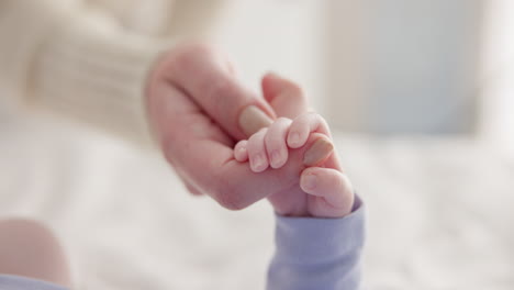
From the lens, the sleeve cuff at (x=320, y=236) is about 42.8 cm away.
